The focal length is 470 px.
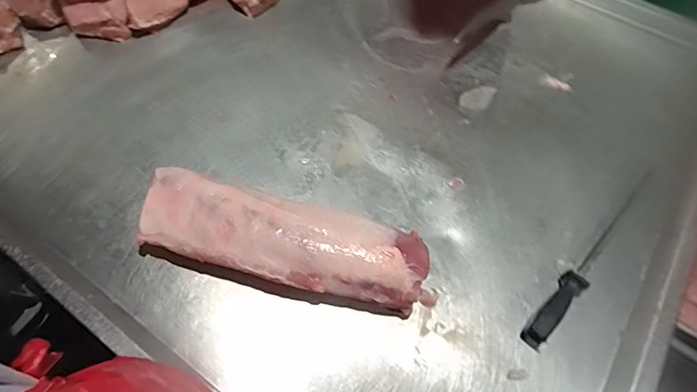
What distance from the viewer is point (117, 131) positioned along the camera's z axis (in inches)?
31.49

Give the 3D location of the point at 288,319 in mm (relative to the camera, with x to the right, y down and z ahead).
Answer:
(-96, 185, 718)

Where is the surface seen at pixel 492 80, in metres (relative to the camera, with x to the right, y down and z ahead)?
(0.276, -0.229, 0.956)

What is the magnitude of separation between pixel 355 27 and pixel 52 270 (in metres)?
0.725

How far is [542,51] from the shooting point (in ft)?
3.294

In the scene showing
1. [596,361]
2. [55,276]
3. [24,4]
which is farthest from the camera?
[24,4]

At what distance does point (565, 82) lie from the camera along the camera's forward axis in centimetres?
96.7

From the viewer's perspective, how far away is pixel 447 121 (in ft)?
2.948

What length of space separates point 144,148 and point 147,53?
8.91 inches

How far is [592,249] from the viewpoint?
2.656 feet

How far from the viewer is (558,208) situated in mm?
835

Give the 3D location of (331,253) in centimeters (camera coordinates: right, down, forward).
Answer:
(-2.9, 8.0, 67.7)

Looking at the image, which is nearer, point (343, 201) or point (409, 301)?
point (409, 301)

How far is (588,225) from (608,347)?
7.35 inches

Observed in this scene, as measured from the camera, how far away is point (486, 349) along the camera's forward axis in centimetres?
73.6

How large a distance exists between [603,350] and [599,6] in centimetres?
71.5

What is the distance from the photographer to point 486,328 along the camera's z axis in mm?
749

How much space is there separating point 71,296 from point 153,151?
0.899ft

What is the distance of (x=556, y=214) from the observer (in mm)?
830

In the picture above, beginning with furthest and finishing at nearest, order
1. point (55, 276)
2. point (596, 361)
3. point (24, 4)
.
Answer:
point (24, 4)
point (596, 361)
point (55, 276)

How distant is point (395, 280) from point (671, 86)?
675 mm

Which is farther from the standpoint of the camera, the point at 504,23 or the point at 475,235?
the point at 504,23
